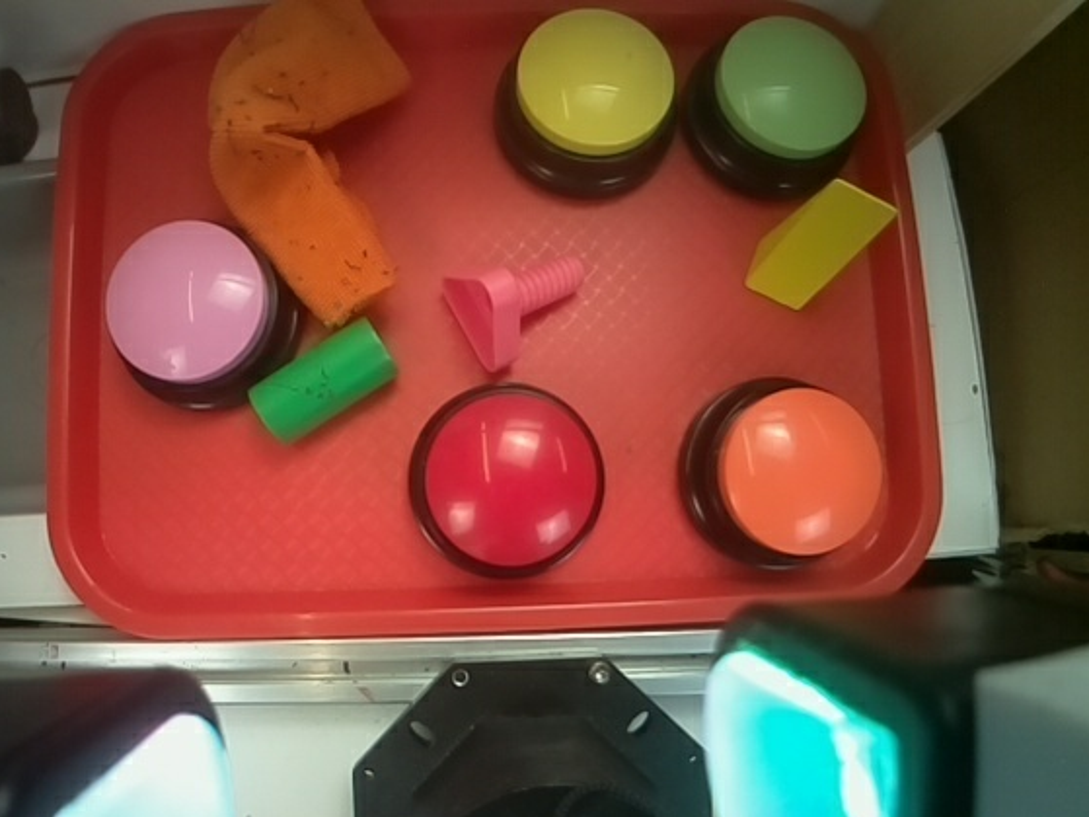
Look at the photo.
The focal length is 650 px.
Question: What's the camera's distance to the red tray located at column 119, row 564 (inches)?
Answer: 11.8 inches.

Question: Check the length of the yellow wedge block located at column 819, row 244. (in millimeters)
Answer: 66 millimeters.

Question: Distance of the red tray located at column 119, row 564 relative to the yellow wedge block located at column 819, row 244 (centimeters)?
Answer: 35.2 centimeters.

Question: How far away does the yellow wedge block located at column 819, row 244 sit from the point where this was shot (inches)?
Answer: 10.8 inches.

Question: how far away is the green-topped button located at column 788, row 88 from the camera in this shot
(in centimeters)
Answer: 28.1 centimeters.

